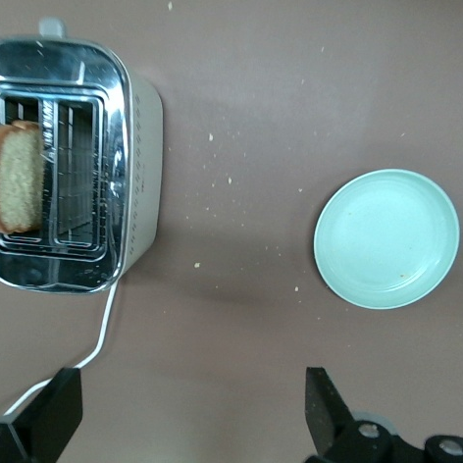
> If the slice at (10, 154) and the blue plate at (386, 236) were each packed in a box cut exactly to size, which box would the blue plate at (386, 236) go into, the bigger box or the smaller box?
the bigger box
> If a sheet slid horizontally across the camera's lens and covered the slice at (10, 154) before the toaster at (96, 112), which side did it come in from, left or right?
left
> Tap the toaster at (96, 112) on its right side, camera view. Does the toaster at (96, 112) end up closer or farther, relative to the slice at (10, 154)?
closer
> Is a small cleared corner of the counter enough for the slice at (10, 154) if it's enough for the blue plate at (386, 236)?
yes
